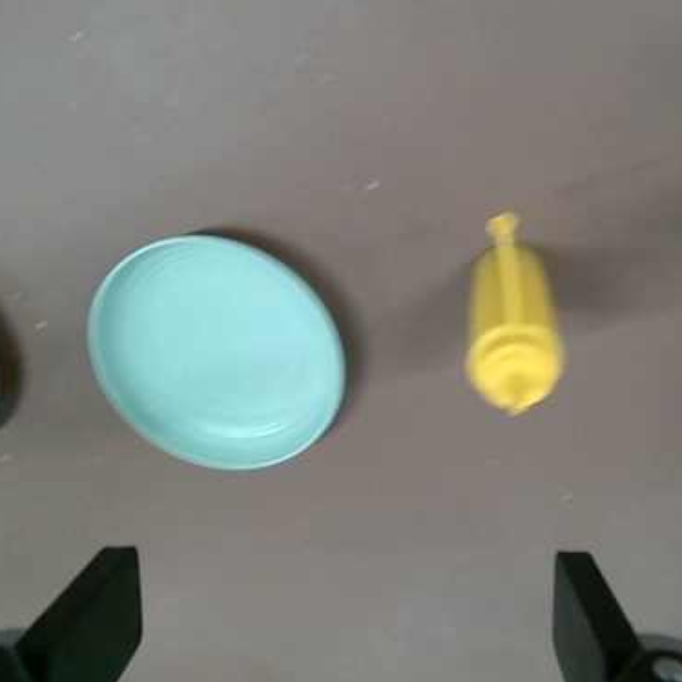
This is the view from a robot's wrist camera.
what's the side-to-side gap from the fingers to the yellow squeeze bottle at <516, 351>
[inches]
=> 2.8 in right.
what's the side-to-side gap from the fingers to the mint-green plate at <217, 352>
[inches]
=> 5.1 in left.
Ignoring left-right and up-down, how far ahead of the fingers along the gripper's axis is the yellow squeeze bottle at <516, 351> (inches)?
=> 7.9 in.
